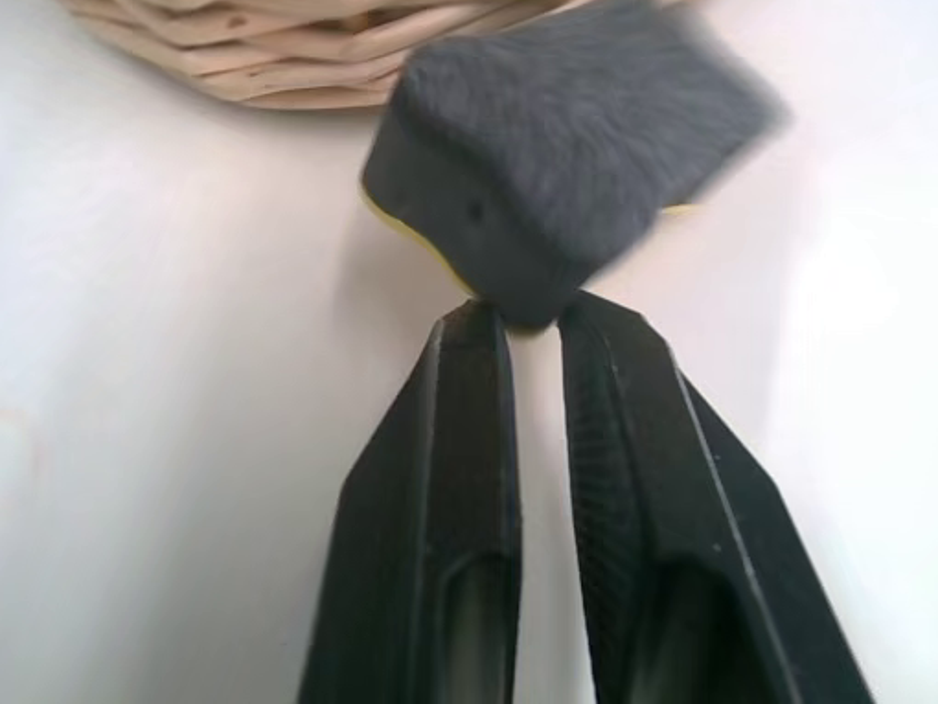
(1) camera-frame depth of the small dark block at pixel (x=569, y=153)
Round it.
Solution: 0.08 m
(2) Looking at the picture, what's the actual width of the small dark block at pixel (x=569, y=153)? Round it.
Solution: 0.03 m
